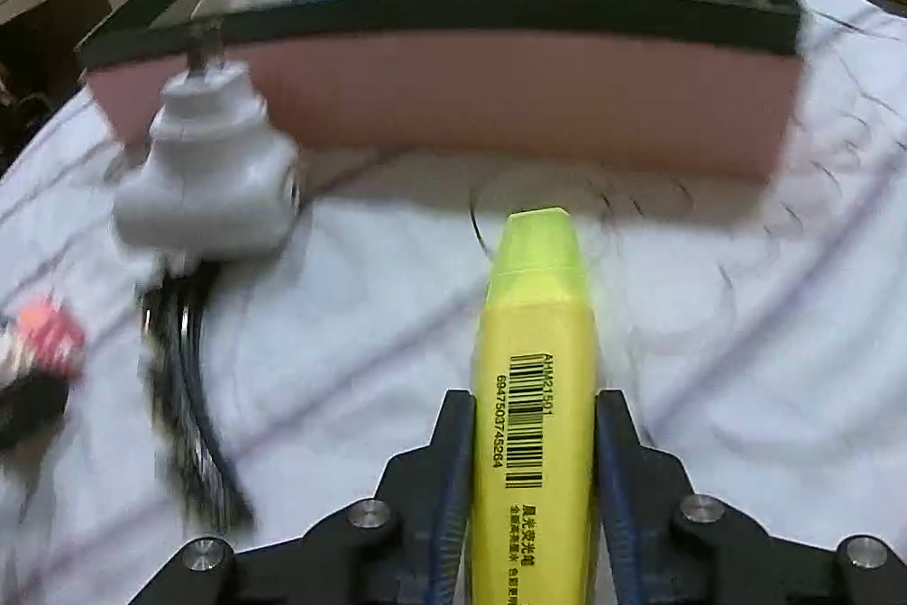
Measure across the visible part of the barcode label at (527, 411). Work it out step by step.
Actual span ≈ 2.5 cm
Edges: (526, 488), (529, 355)
Span in pixels = √((529 − 526)² + (488 − 355)²) = 133 px
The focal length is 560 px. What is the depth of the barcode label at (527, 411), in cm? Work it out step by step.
Depth = focal length × actual span ÷ span in pixels = 560 × 2.5 ÷ 133 = 10.5 cm
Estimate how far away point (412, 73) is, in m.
0.156
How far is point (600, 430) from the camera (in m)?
0.100
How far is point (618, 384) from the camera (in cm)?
12.5
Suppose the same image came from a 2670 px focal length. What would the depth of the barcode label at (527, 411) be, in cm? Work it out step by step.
Depth = focal length × actual span ÷ span in pixels = 2670 × 2.5 ÷ 133 = 50.2 cm
